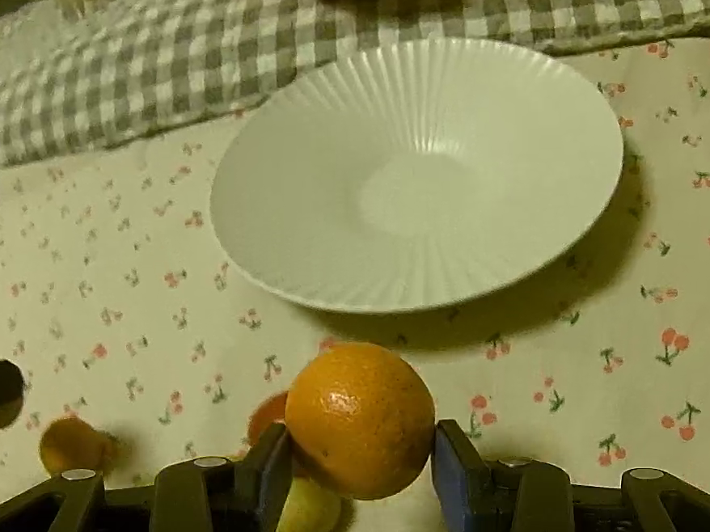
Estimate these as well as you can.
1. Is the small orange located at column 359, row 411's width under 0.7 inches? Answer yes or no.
No
